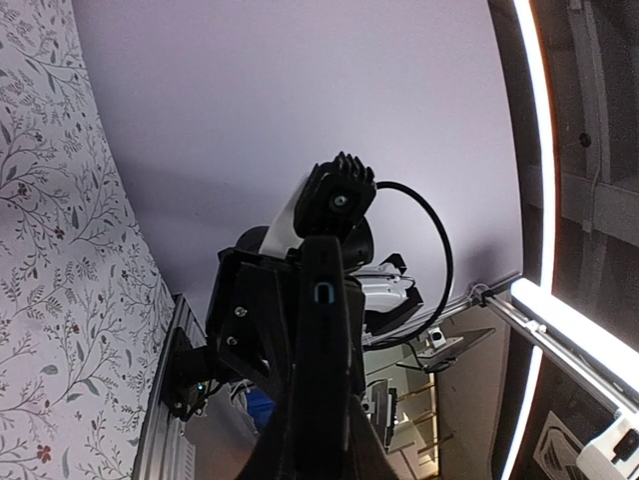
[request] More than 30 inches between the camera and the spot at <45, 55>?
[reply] no
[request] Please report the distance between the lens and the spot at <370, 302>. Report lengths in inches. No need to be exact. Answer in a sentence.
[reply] Along the camera's viewing axis, the spot at <370, 302> is 18 inches out.
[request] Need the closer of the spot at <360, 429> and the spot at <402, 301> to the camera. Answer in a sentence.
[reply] Of the spot at <360, 429> and the spot at <402, 301>, the one in front from the camera's view is the spot at <360, 429>.
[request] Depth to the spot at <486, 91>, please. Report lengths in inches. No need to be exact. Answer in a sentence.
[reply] In this image, the depth of the spot at <486, 91> is roughly 28 inches.
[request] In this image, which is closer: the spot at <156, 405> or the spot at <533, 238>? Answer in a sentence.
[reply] Checking the spot at <156, 405> against the spot at <533, 238>, the one with less depth is the spot at <156, 405>.
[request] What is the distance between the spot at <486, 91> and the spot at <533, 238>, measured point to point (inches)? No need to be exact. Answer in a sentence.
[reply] The straight-line distance between the spot at <486, 91> and the spot at <533, 238> is 94 inches.
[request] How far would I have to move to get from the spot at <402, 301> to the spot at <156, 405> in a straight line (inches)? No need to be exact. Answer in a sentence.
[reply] From the spot at <402, 301> to the spot at <156, 405> it is 16 inches.
